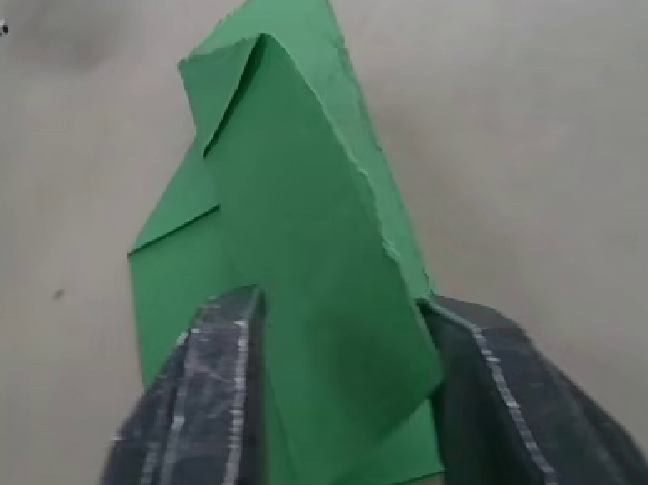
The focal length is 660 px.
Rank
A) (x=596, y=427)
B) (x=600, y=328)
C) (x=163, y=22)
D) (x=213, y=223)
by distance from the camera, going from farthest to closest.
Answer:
(x=163, y=22) → (x=213, y=223) → (x=600, y=328) → (x=596, y=427)

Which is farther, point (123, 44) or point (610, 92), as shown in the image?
point (123, 44)

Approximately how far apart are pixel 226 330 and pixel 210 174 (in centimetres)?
9.8

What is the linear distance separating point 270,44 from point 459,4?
0.161 feet

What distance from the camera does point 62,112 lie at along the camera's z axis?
0.231 metres

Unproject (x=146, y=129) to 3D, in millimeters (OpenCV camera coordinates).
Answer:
(-56, -36, 204)

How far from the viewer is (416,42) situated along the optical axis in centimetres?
16.2

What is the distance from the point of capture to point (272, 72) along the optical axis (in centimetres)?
14.6

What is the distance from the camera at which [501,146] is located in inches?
5.48

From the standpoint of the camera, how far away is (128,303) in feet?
0.588

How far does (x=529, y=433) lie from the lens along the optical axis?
66 mm

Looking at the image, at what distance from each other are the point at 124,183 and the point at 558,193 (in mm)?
128

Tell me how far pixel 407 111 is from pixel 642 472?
105mm

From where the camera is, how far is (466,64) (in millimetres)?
152

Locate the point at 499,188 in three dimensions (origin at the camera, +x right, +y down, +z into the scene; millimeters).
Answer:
(36, -11, 135)

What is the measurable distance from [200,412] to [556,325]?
0.246 ft

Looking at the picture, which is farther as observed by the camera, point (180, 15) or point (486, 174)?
point (180, 15)

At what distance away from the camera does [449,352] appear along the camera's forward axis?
85mm

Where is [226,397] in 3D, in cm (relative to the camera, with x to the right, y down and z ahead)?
(-1.0, 1.6, 6.7)

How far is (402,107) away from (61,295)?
115 mm

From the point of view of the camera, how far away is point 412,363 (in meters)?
0.096

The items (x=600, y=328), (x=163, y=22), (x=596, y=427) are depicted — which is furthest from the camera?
(x=163, y=22)
